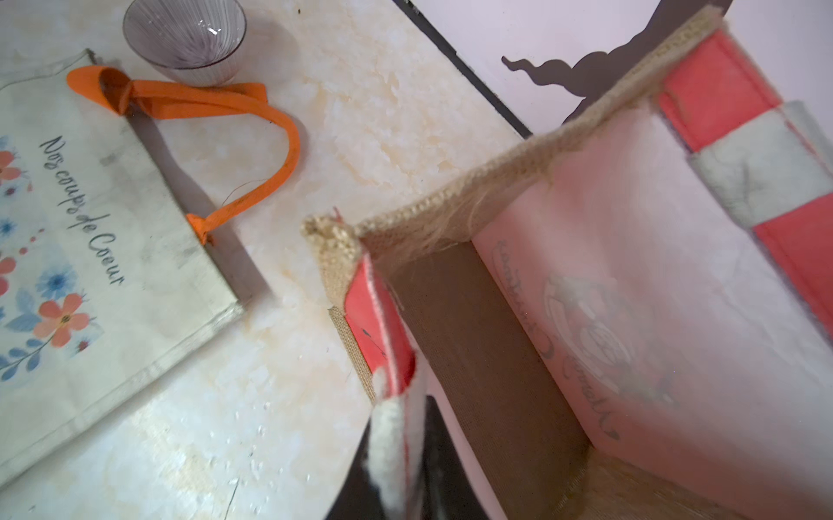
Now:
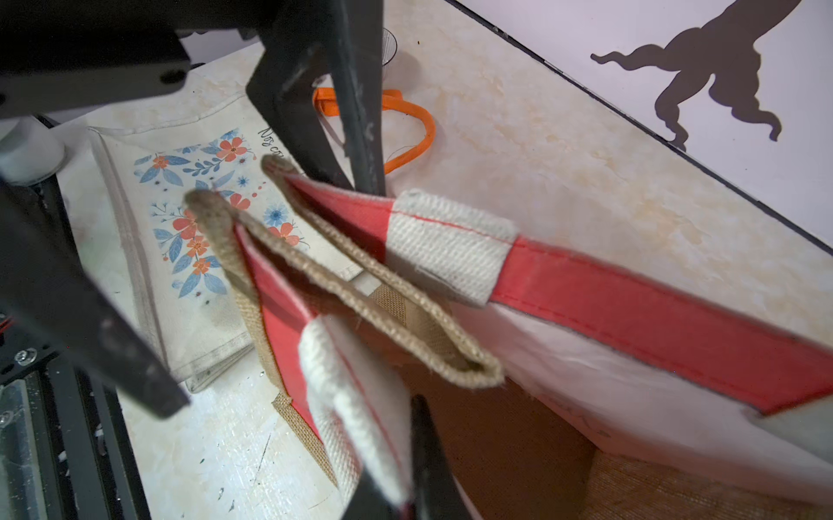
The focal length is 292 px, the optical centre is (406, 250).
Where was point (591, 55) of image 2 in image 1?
[502, 57]
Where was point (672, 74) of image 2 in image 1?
[578, 99]
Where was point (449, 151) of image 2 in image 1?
[319, 180]
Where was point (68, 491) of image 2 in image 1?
out of view
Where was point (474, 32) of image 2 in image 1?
[374, 3]
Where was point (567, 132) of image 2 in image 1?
[464, 157]
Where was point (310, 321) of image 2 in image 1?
moved
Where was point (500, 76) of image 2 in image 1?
[396, 74]
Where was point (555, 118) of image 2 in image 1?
[453, 137]
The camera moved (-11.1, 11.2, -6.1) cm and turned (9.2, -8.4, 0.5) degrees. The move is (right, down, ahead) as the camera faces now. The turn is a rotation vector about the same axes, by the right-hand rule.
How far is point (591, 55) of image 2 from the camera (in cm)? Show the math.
Same point in image 1: (502, 57)
Lens distortion: small, but non-square pixels can throw off triangulation
Depth ≈ 47.3 cm
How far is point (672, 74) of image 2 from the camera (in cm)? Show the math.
Same point in image 1: (578, 99)
Lens distortion: small, but non-square pixels can throw off triangulation
Depth ≈ 41.2 cm
